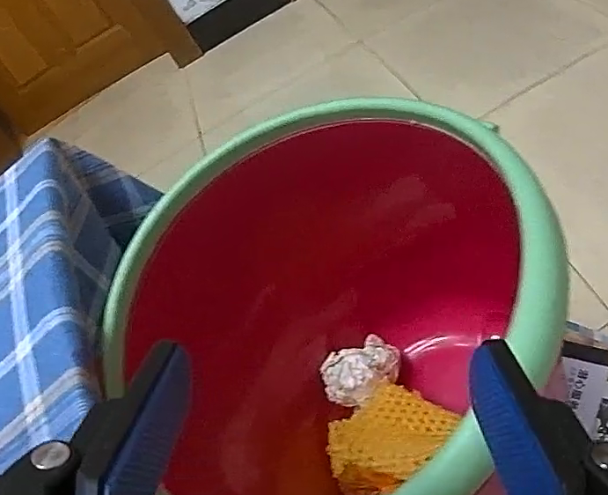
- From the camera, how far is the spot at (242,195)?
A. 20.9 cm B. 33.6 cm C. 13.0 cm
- B. 33.6 cm
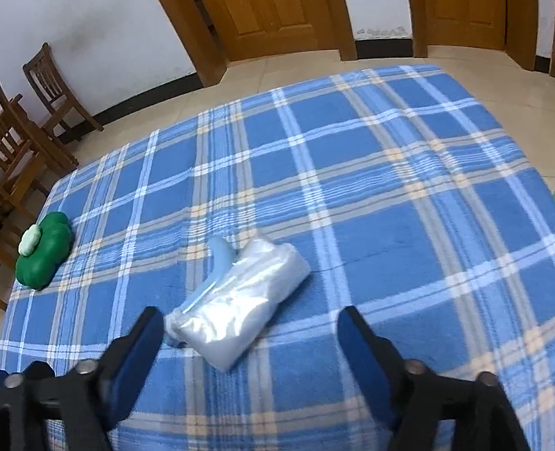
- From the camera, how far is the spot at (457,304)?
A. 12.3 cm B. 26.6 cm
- A. 12.3 cm
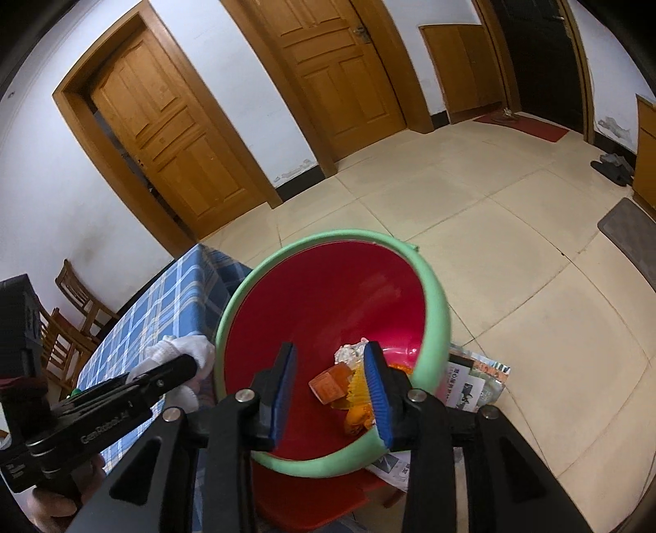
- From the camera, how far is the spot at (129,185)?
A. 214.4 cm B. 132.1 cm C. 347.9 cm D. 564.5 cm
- B. 132.1 cm
